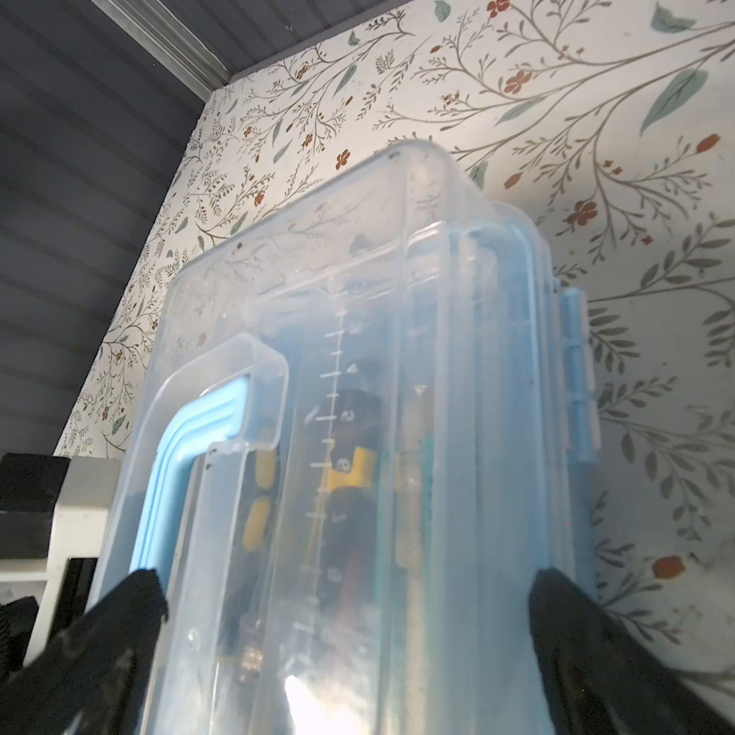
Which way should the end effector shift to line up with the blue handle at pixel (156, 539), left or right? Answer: left
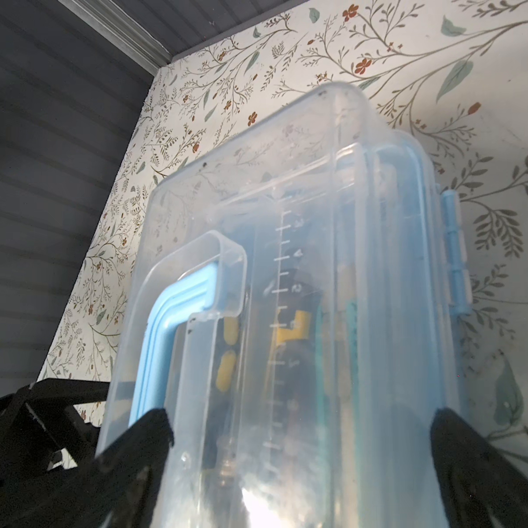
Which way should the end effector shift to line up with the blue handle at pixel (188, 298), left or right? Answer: left
